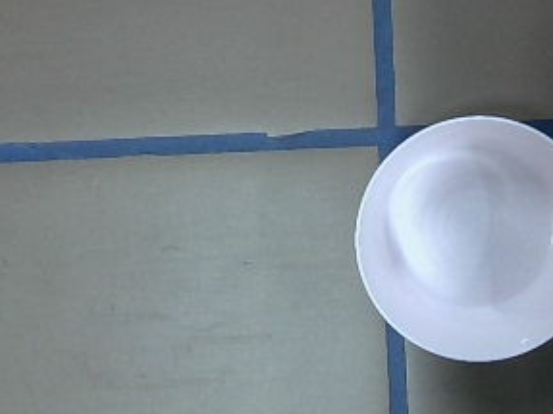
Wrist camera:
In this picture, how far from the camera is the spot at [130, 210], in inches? About 19.5 in.
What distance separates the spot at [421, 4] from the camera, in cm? About 45.8 cm.
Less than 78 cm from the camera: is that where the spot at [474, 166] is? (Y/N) Y.
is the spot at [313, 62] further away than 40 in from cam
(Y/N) N.
